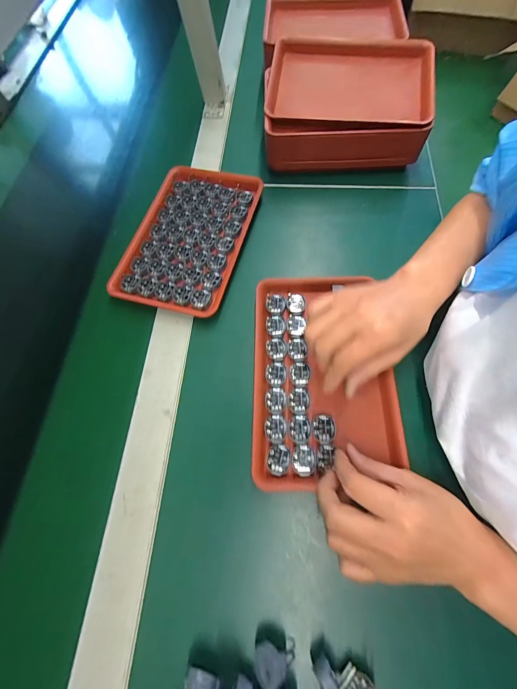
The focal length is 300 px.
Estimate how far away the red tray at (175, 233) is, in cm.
42.7
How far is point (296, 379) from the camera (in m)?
0.33
